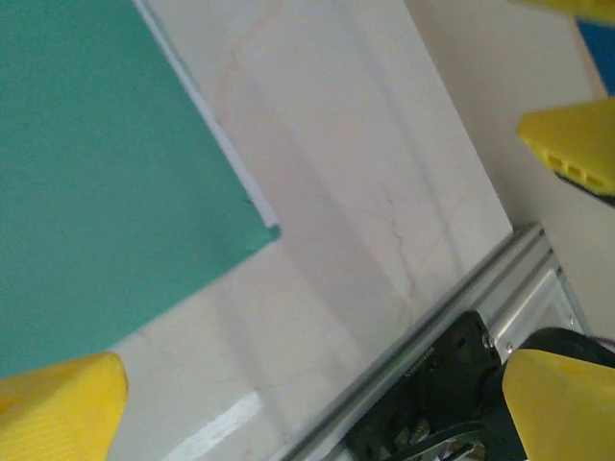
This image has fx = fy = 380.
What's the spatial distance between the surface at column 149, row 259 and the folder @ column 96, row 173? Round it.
6 cm.

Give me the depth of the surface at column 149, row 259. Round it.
24 cm.

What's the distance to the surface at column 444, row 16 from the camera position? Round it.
50 cm.

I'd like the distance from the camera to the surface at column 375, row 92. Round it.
40 cm.

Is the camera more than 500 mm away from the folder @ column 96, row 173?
No.

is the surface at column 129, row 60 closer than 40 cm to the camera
Yes.

